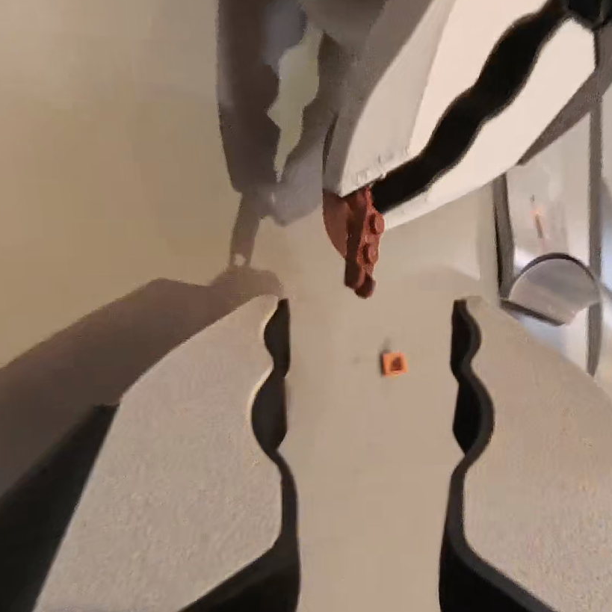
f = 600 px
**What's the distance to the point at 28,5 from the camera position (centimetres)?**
13.4 cm

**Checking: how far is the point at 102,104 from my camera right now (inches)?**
5.7 in

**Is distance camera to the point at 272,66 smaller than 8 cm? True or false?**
False

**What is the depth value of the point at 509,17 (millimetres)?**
145 mm

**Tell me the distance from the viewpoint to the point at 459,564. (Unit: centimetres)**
6.8 cm

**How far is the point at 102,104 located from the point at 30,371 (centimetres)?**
6.2 cm

